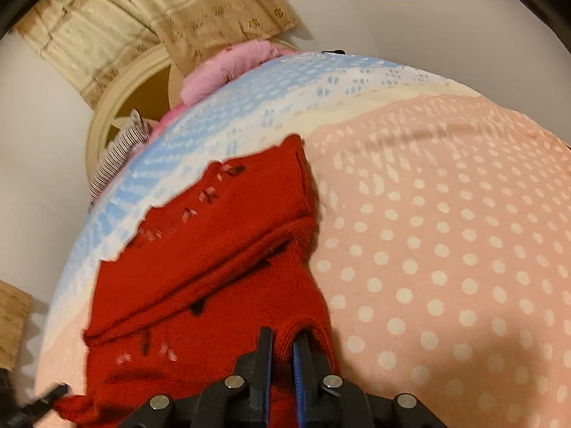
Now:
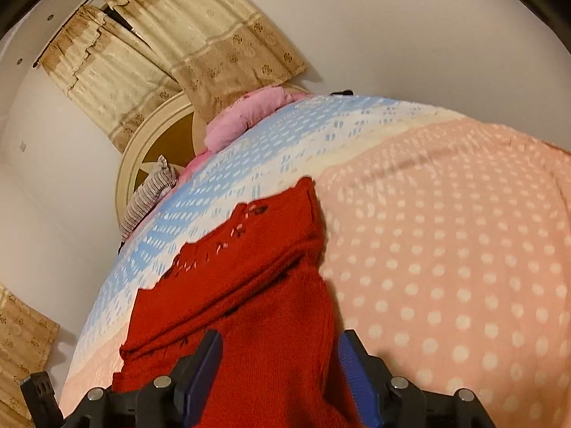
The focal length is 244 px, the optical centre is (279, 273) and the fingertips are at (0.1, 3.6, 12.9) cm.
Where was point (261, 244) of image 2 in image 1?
[237, 216]
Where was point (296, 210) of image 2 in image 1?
[282, 175]
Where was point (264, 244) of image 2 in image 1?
[242, 216]
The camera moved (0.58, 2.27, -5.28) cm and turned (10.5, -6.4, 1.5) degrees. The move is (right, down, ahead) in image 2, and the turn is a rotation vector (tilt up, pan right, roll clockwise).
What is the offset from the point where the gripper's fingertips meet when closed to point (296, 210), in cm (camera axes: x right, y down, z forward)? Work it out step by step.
Match in image 1: (282, 175)
Lens distortion: too large to triangulate
Depth by eye ≈ 28.8 cm
Right of the camera ≈ 2.1 cm
Down from the camera ≈ -7.6 cm
From the fingertips = (right, down, depth) − fingertips = (2.1, -7.6, 28.8) − (0.1, 3.6, 12.9) = (2.0, -11.2, 15.9) cm
Between the fingers? no
